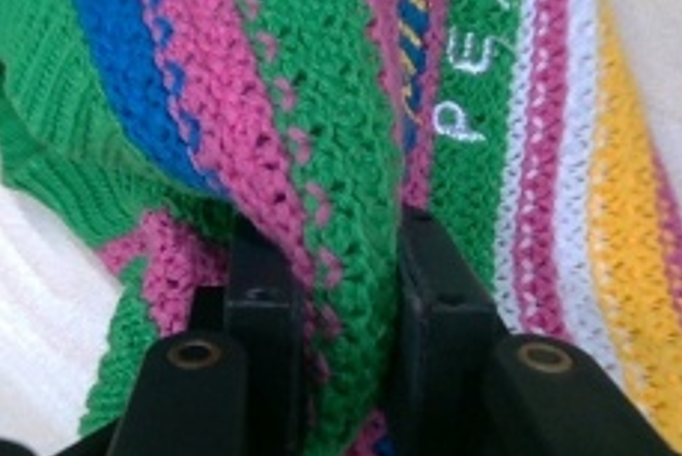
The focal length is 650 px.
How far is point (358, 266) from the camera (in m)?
0.084
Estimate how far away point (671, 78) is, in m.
0.138
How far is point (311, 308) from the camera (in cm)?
8.4
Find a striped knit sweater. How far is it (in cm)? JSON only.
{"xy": [284, 34], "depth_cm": 9.4}
